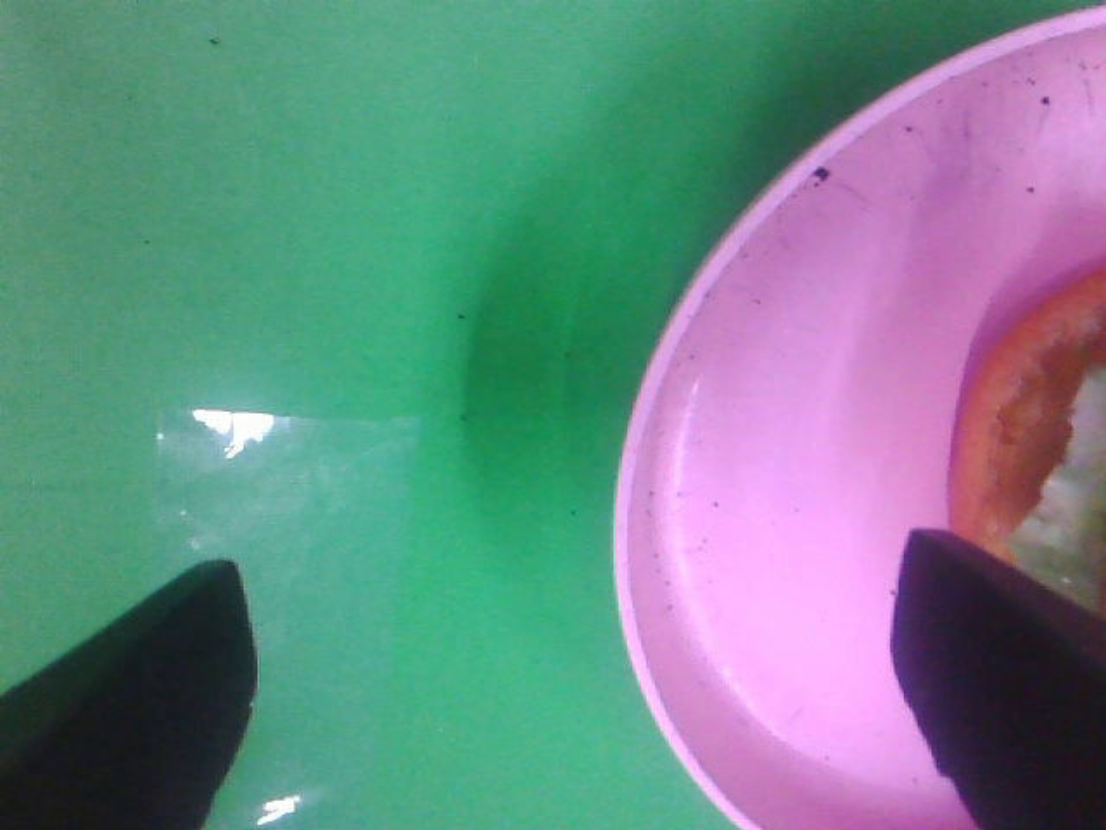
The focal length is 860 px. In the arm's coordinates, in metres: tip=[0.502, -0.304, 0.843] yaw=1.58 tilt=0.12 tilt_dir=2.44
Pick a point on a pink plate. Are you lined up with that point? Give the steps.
Pink plate: pixel (785, 457)
Where the gripper would land: (539, 458)
Offset right in the image ≈ 0.054 m
Offset up in the image ≈ 0.002 m
Image right, in the arm's axes = (cos(yaw), sin(yaw)) = (cos(1.58), sin(1.58)) = (-0.009, 1.000)
Image up, in the arm's axes = (-sin(yaw), cos(yaw)) = (-1.000, -0.009)
Move = offset right * image right + offset up * image up = 0.054 * (-0.009, 1.000) + 0.002 * (-1.000, -0.009) = (-0.002, 0.054) m
New position = tip + move = (0.502, -0.304) + (-0.002, 0.054) = (0.500, -0.250) m
Length of the move = sqrt((-0.002)^2 + 0.054^2) = 0.054 m
Lined up (within 0.02 m)? 0.054 >= 0.02, so no
